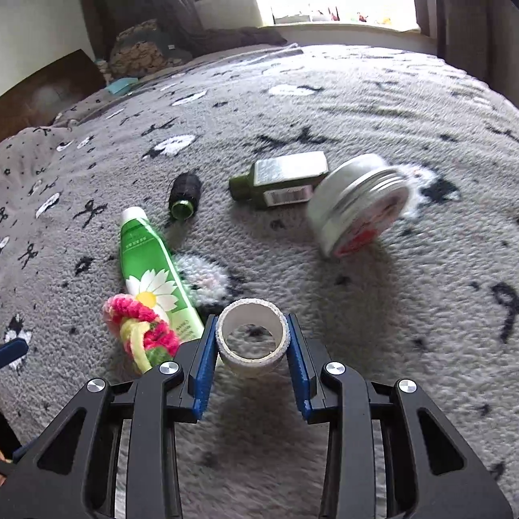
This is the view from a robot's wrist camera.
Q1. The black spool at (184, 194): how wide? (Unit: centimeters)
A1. 2.7 centimeters or so.

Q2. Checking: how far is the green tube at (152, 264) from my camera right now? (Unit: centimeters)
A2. About 18.2 centimeters.

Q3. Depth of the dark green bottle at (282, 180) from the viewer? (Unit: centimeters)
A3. Somewhere near 17.4 centimeters.

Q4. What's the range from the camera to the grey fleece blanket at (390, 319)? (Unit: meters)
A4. 0.122 meters or so.

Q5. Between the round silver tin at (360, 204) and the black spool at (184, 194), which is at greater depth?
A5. It would be the black spool.

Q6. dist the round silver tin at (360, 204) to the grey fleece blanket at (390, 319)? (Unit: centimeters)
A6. ~6.9 centimeters

